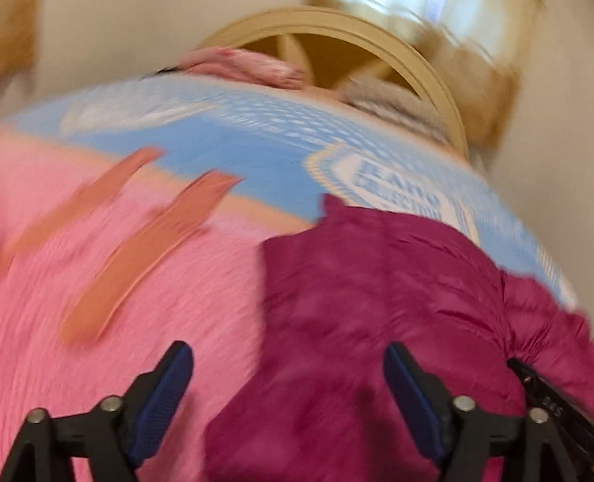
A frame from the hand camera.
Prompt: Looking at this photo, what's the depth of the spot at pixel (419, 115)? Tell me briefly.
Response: 1.272 metres.

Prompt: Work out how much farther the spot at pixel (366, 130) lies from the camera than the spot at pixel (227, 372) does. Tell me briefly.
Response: Roughly 0.716 metres.

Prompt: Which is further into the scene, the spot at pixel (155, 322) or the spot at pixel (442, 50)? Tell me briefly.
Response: The spot at pixel (442, 50) is the more distant one.

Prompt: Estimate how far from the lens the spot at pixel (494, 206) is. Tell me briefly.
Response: Around 0.684 metres.

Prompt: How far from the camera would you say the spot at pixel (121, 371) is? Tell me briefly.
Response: 0.130 metres from the camera.

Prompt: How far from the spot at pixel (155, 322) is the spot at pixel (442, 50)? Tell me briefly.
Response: ~1.891 metres

